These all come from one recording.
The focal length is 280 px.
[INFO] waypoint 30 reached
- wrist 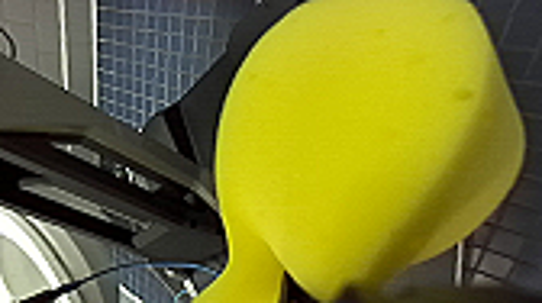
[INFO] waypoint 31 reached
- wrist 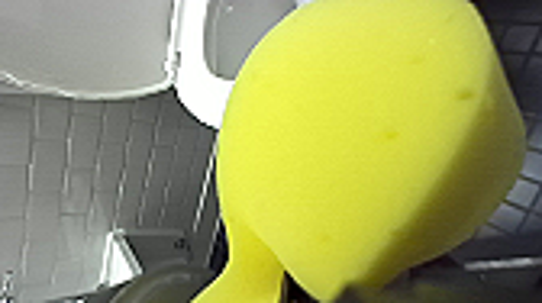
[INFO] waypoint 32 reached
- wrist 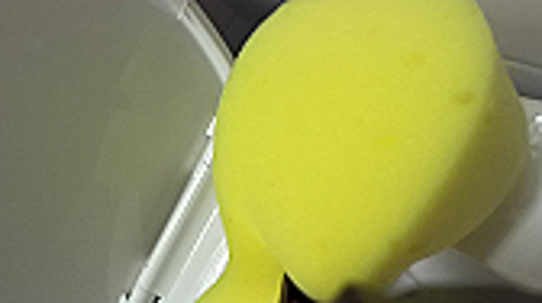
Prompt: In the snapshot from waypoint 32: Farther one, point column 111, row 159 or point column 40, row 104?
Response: point column 111, row 159

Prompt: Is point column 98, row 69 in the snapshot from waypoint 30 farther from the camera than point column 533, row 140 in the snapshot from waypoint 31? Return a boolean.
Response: true

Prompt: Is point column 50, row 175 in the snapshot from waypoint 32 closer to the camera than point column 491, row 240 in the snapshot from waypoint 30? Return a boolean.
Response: true

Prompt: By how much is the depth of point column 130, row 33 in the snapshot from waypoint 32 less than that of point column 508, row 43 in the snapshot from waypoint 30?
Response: 26 cm

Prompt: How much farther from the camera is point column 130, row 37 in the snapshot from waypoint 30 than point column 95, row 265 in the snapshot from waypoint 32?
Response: 69 cm

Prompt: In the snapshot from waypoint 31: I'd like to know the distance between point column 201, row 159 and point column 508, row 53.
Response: approx. 93 cm

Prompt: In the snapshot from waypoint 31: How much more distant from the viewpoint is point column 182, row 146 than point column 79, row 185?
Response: approx. 18 cm

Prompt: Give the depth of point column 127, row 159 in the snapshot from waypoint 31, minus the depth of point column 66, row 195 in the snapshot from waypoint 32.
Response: 69 cm

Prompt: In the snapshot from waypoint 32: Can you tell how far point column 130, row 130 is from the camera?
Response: approx. 23 cm

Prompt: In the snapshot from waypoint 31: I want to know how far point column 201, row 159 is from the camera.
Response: approx. 109 cm

